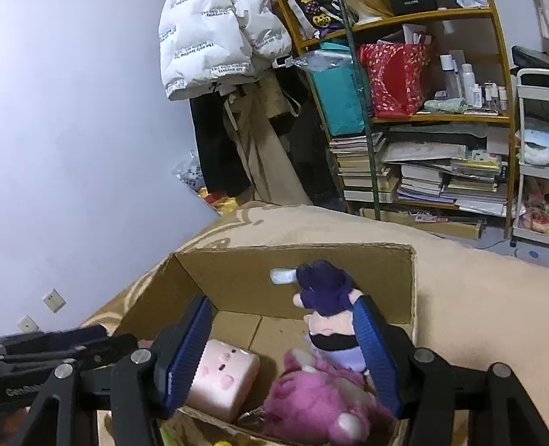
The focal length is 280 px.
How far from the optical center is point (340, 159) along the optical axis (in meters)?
1.029

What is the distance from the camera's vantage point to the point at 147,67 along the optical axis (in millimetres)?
1063

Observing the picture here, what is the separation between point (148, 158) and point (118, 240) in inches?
15.61

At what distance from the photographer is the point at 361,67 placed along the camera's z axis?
2.529ft

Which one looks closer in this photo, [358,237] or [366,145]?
[358,237]

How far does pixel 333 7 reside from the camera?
73.3 cm

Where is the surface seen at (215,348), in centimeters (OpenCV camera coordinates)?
(-5.3, 11.1, 23.0)

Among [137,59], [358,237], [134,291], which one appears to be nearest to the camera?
[358,237]

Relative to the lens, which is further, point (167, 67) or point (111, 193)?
point (111, 193)

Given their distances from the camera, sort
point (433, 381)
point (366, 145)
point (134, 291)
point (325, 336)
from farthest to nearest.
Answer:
1. point (366, 145)
2. point (134, 291)
3. point (325, 336)
4. point (433, 381)

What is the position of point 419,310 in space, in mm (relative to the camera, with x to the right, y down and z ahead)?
(153, 92, 261)

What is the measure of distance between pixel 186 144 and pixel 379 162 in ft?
2.837

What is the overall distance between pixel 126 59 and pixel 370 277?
1335mm

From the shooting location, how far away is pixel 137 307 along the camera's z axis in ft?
0.809

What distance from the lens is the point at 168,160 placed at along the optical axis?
1.220 m

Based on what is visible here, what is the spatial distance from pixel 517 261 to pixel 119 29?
1542mm

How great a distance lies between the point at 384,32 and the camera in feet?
2.309

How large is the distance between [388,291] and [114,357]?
0.219 m

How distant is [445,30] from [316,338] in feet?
3.633

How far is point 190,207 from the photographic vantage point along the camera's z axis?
1334 mm

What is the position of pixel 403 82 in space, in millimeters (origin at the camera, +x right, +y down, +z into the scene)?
(391, -433, 725)

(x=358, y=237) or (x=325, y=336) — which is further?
(x=358, y=237)

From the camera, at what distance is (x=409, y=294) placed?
21.2 centimetres
